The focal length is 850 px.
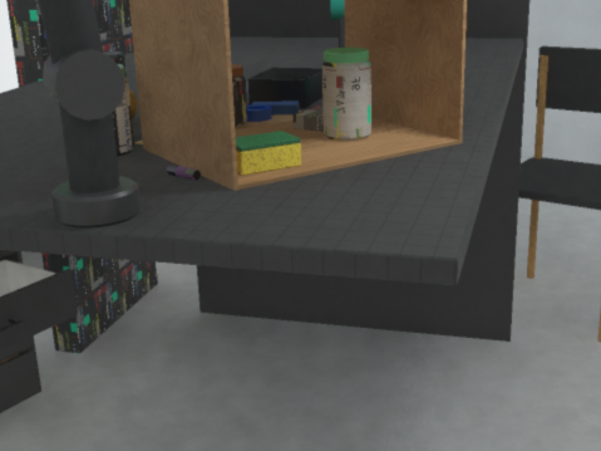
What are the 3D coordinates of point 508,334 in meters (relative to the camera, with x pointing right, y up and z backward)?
(0.659, -0.345, -2.701)

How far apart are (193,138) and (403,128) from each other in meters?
0.369

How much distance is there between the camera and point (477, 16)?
241.9 cm

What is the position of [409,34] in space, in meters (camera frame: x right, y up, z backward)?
(0.166, 0.291, -1.304)

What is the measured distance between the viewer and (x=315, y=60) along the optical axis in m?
2.106

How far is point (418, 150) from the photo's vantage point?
4.002 feet

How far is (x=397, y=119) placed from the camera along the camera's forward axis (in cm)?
137.1

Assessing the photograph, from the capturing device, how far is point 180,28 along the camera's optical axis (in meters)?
1.102

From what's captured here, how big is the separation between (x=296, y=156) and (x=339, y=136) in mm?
150

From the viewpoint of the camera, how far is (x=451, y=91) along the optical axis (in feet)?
4.110

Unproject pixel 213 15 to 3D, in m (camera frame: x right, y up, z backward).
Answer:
(-0.103, 0.249, -1.019)

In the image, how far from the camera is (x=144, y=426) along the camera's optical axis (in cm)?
230.5

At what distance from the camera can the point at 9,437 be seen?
2.273 m

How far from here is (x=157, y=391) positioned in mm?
2481
